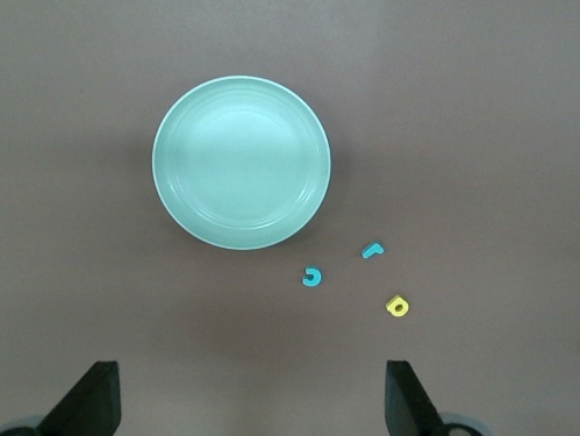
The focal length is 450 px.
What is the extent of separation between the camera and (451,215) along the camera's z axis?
1.848 feet

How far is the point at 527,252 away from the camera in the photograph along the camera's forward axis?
1.927 ft

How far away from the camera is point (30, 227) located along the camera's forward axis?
0.533 m

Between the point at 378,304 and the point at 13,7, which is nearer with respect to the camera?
the point at 13,7

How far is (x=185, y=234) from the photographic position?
54.9cm

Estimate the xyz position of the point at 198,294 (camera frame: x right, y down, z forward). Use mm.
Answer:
(-117, 97, 575)

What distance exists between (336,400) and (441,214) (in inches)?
11.77

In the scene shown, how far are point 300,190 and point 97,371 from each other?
40.6 cm

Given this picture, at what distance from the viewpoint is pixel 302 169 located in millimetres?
525

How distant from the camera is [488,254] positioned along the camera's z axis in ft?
1.915

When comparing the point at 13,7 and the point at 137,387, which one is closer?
the point at 13,7

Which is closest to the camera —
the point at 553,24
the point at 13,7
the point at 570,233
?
the point at 13,7

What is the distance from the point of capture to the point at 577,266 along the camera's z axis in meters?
0.599

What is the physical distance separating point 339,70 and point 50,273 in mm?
427

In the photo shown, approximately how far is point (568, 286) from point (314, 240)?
0.352 meters

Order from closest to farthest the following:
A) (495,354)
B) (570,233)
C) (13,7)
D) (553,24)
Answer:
1. (13,7)
2. (553,24)
3. (570,233)
4. (495,354)

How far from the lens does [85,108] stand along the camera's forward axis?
1.617 feet

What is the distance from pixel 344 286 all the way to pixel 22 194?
0.406m

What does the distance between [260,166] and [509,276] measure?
357 millimetres

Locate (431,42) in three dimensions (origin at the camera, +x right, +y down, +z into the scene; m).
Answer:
(0.158, -0.196, 0.495)

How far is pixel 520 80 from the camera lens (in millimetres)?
515

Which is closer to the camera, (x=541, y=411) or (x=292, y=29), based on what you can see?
(x=292, y=29)

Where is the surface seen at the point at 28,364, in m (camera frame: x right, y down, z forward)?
(-0.345, 0.193, 0.592)
